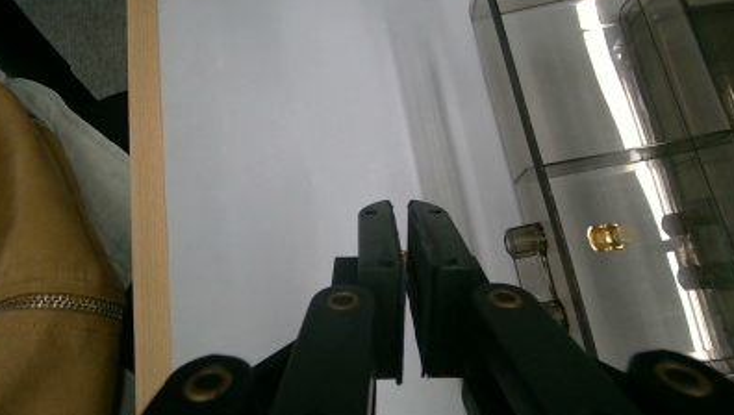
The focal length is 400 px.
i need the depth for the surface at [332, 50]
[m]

Around 0.198 m.

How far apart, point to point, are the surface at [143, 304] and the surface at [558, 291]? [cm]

Around 16.5 cm.

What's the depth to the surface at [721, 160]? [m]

Around 0.151 m.

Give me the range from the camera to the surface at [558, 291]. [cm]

Around 12.4 cm.

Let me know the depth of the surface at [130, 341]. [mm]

Around 212 mm.

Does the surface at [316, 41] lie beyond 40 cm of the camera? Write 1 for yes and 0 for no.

0

